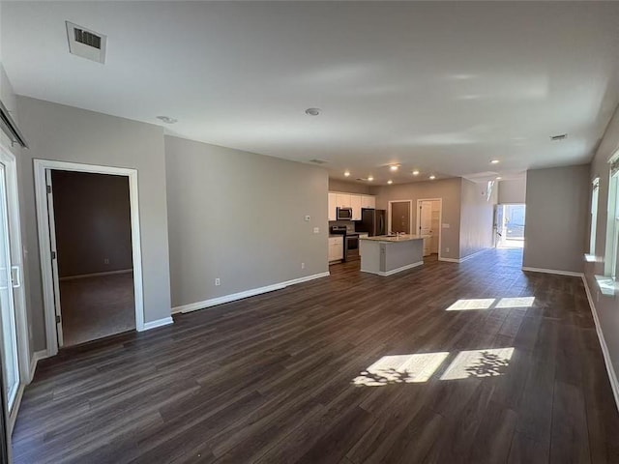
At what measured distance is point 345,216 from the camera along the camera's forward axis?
9070mm

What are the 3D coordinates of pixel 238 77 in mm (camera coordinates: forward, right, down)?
(2373, -621, -1347)

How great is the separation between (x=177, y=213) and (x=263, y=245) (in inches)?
68.1

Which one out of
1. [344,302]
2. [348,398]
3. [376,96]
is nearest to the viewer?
[348,398]

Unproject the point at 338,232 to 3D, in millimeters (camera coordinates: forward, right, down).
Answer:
(8875, 963, 16)

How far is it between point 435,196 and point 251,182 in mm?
6737

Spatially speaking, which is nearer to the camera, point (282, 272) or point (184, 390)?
point (184, 390)

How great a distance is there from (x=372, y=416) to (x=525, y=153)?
565cm

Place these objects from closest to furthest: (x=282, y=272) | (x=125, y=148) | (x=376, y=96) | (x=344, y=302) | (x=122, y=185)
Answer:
(x=376, y=96), (x=125, y=148), (x=344, y=302), (x=282, y=272), (x=122, y=185)

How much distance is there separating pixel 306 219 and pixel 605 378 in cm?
497

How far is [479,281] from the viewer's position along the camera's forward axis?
241 inches

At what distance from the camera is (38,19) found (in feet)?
5.48

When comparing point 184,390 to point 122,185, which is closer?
point 184,390

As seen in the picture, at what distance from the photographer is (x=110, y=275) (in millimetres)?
7160

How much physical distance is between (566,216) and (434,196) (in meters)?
3.40

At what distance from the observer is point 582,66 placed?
7.06 feet

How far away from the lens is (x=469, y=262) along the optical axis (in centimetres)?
864

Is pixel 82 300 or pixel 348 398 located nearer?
pixel 348 398

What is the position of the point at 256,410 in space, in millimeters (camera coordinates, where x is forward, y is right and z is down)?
(2127, -412, 1396)

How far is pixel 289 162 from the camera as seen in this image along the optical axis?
5.85 metres

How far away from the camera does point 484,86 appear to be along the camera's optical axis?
8.25 feet

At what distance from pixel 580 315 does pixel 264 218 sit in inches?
209

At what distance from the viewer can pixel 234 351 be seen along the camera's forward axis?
305 cm
